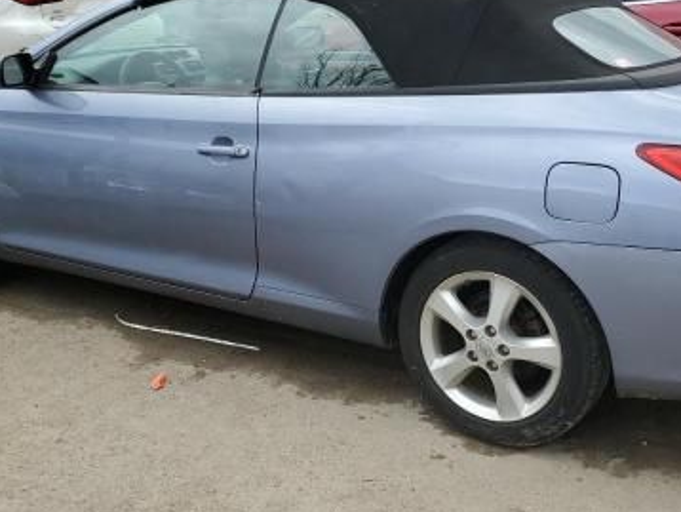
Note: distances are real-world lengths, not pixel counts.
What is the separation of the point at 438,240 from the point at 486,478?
0.76 meters

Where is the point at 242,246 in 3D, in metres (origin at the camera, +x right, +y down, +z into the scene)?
(-0.36, -0.04, 3.76)

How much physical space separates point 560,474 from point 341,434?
751 mm

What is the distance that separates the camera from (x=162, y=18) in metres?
4.15

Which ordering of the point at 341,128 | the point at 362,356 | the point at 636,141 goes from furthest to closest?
the point at 362,356, the point at 341,128, the point at 636,141

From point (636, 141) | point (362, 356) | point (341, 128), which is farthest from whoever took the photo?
point (362, 356)

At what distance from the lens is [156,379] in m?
3.91

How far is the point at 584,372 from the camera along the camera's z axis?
10.0 feet

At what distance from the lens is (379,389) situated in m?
3.82

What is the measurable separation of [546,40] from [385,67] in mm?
554

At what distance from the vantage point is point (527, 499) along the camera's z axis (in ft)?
9.95

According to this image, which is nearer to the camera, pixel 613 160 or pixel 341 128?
pixel 613 160

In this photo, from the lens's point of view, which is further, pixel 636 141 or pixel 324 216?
pixel 324 216

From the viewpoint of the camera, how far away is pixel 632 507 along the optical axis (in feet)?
9.81

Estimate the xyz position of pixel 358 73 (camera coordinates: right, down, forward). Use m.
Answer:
(0.06, -0.64, 3.54)

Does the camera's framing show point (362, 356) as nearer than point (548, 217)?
No

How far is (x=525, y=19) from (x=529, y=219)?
756mm

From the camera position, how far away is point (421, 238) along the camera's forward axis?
10.7 ft

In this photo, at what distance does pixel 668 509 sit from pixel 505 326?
716 millimetres

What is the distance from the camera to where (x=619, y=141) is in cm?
292

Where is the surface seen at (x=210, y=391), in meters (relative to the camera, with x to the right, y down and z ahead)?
(-0.48, 0.50, 3.82)

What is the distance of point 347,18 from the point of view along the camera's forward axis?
3.57 m

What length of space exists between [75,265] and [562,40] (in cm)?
225
